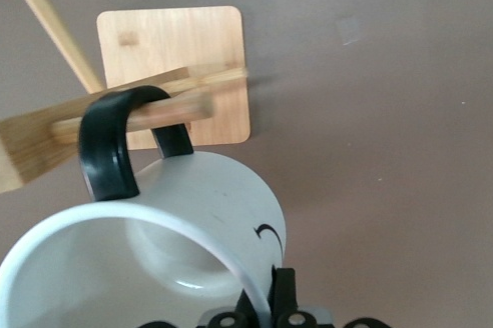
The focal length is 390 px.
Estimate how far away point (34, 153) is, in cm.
17.1
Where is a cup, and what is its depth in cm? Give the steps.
Pixel: (74, 295)
Edges: (26, 233), (285, 231)
Size in pixels = √((285 - 26)² + (233 - 231)²) = 259 px
True size ≈ 10.2 cm
Depth = focal length × true size / size in pixels = 390 × 10.2 / 259 = 15.4 cm
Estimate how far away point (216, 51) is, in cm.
44.9
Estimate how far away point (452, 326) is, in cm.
56.8
